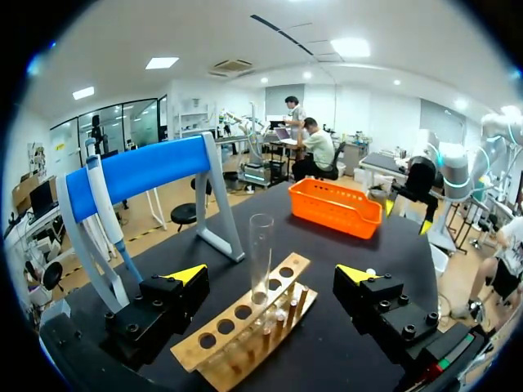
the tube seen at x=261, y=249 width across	2.0 centimetres
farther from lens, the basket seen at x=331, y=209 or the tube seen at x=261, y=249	The basket
